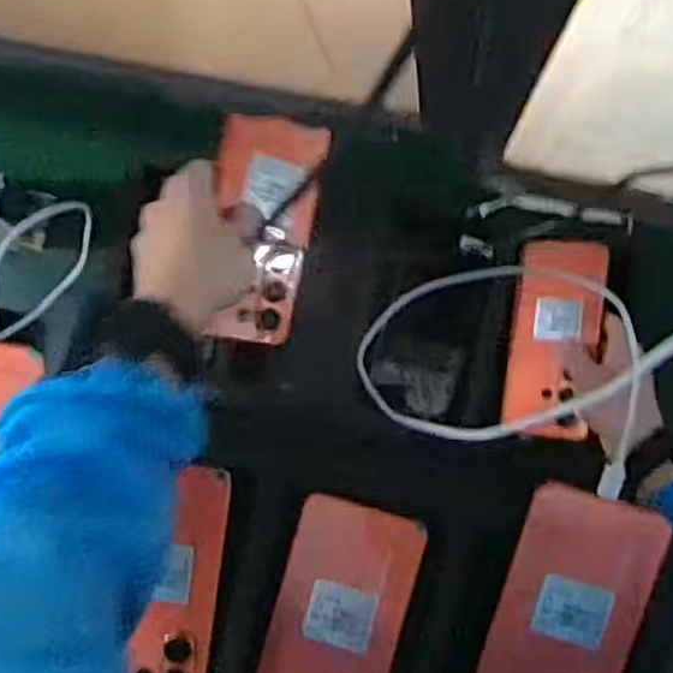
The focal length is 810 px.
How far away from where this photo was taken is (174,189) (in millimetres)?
486

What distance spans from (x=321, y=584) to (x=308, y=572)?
11 millimetres

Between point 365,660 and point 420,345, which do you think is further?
point 420,345

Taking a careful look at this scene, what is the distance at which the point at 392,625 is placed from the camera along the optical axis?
0.480 m

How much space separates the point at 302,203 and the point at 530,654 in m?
0.316

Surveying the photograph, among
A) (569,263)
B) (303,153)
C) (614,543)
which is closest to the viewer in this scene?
(614,543)

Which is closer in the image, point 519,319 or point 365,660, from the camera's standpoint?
point 365,660

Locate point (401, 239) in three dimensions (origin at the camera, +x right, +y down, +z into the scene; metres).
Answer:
(0.059, -0.087, 0.738)

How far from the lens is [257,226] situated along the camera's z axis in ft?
1.750

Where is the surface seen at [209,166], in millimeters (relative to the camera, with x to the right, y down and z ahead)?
(-78, -104, 503)

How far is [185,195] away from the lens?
1.595 feet

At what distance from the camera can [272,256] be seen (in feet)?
1.779

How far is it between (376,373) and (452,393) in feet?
0.232

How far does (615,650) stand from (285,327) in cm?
28.4

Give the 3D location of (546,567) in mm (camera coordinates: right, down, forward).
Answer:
(118, 130, 452)

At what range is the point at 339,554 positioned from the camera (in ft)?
1.593

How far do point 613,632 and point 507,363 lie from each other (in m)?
0.315

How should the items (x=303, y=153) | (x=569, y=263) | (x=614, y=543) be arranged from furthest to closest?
(x=569, y=263) > (x=303, y=153) > (x=614, y=543)

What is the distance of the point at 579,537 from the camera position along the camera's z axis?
449 millimetres

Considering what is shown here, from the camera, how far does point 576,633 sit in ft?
1.477

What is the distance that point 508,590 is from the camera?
0.459m

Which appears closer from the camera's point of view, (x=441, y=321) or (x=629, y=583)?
(x=629, y=583)

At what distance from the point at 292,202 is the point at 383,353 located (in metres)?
0.220
